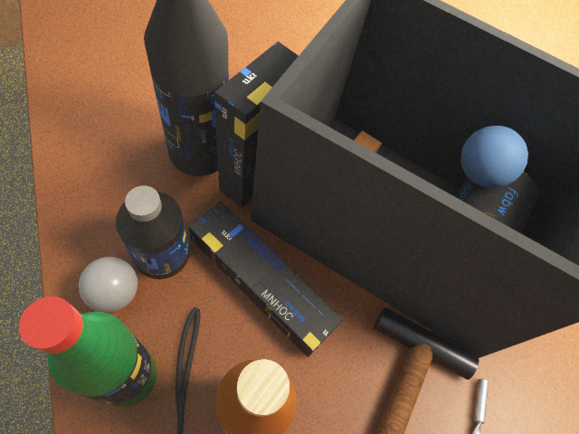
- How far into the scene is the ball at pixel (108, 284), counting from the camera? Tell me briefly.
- About 18.3 in.
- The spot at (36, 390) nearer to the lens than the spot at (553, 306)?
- No.
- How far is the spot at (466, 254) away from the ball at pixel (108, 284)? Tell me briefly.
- ~13.0 in
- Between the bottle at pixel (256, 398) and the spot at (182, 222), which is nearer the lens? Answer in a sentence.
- The nearer one is the bottle at pixel (256, 398).
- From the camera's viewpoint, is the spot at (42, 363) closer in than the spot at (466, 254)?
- No.
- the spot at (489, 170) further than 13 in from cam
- Yes.
